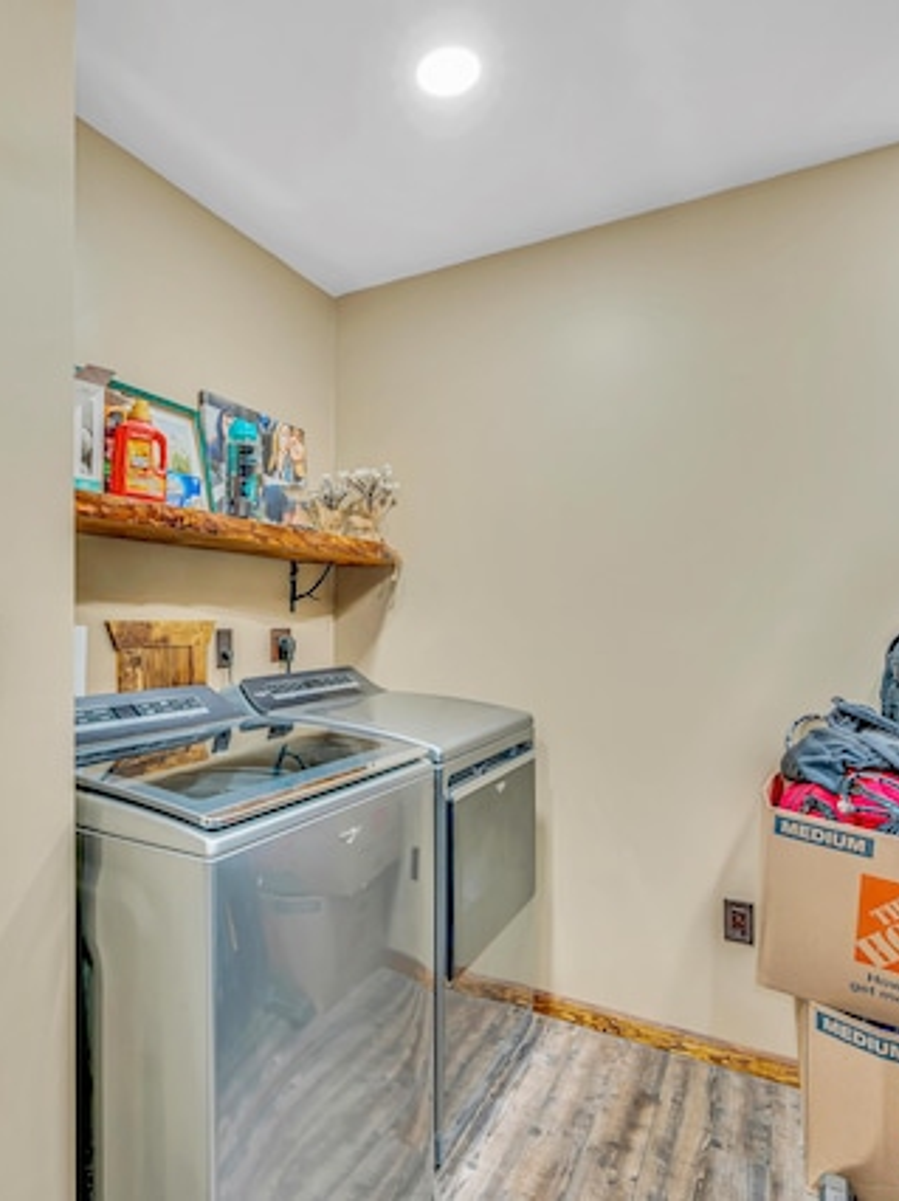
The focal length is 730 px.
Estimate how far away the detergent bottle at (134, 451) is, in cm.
182.6
